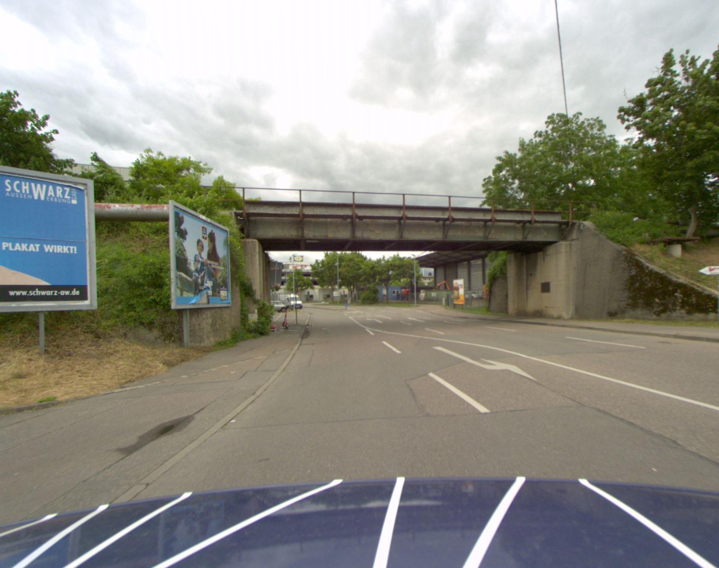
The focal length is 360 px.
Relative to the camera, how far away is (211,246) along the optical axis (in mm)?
12250

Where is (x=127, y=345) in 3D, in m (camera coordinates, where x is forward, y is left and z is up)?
(9.39, 5.58, -1.54)

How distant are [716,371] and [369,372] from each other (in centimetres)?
738

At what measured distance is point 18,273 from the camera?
792cm

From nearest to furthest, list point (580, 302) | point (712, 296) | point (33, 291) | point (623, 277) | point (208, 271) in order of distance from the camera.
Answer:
point (33, 291)
point (208, 271)
point (712, 296)
point (623, 277)
point (580, 302)

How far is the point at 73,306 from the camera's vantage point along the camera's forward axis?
8.36 metres

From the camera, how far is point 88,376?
7850mm

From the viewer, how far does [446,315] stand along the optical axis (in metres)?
34.5

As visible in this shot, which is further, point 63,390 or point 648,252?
point 648,252

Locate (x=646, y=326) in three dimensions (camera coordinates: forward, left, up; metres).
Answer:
(13.97, -12.50, -1.84)

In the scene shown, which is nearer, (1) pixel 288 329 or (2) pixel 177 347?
(2) pixel 177 347

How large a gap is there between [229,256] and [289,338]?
4.42 metres

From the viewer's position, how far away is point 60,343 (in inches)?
341

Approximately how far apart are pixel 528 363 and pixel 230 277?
10642mm

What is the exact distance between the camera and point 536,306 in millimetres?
21183

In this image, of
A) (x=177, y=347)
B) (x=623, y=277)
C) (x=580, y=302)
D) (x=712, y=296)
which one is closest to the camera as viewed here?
(x=177, y=347)

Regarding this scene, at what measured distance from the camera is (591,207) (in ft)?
93.8

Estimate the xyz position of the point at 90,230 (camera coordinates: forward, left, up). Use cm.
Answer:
(856, 575, 114)

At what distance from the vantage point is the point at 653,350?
30.9 feet

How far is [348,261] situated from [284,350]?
61862 millimetres

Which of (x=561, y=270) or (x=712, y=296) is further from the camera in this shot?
(x=561, y=270)

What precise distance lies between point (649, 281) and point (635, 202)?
17.2 m

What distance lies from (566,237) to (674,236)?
16.8ft
